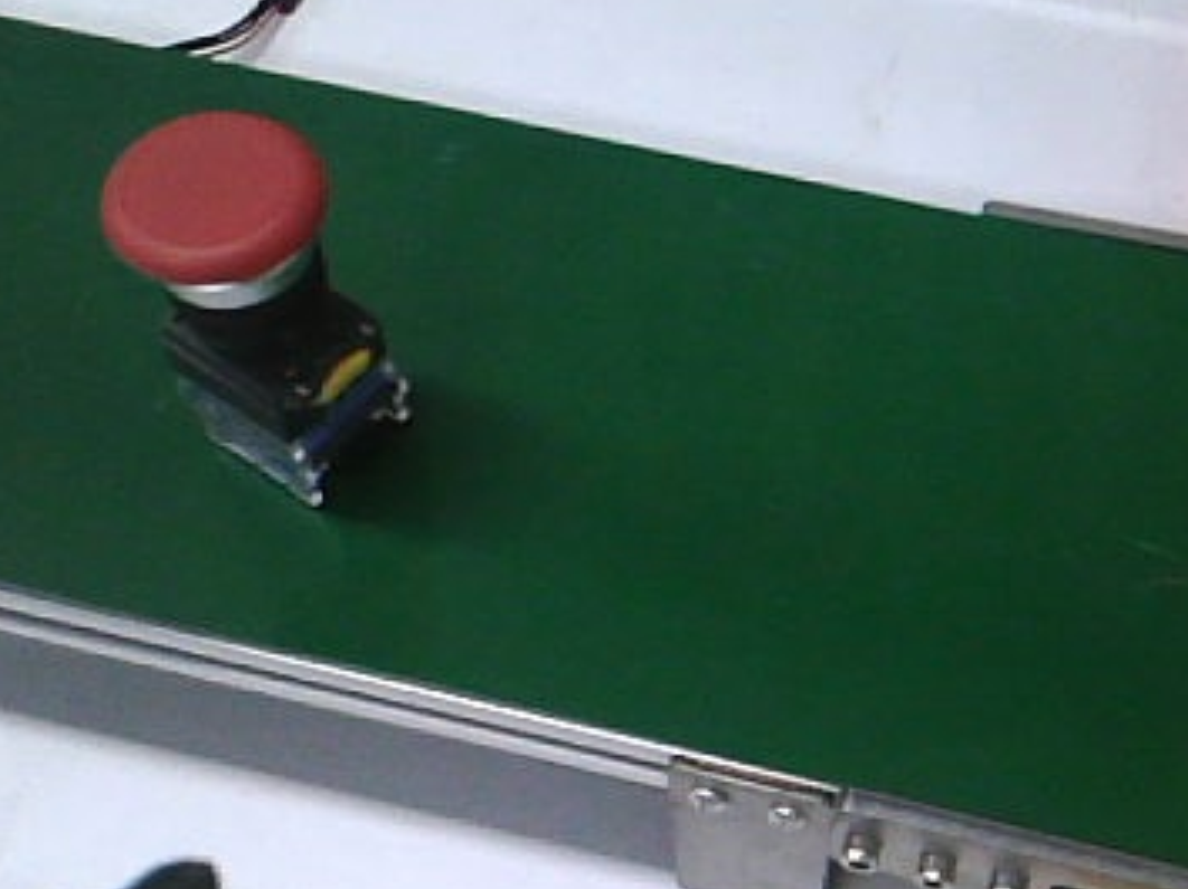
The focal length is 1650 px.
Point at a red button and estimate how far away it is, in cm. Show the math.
Pixel: (219, 192)
Endpoints: (102, 197), (327, 197)
Apparent size = 327 - 102 = 225 px
Physical size ≈ 3.9 cm
Depth = focal length * physical size / apparent size = 1650 * 3.9 / 225 = 28.6 cm
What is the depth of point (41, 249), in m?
0.376
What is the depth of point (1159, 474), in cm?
34.6
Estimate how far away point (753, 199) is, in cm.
38.4
